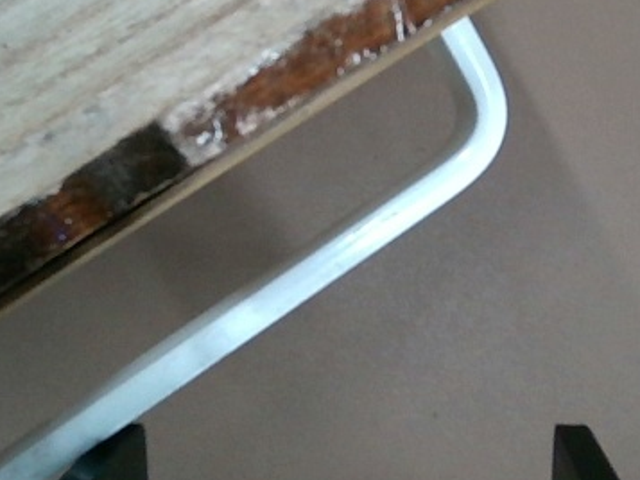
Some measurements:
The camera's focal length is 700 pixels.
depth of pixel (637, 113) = 299 millimeters
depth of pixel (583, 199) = 300 millimeters
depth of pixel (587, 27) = 293 millimeters
